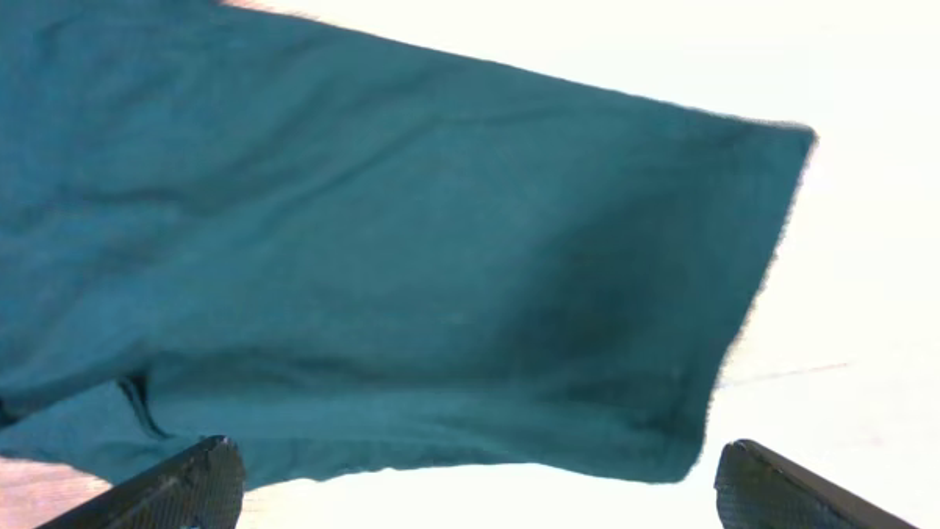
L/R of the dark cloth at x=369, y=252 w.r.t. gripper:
left
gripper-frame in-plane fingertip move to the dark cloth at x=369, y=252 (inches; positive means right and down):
-3, 2
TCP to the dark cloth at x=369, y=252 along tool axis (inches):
10
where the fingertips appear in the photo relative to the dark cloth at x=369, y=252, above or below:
below
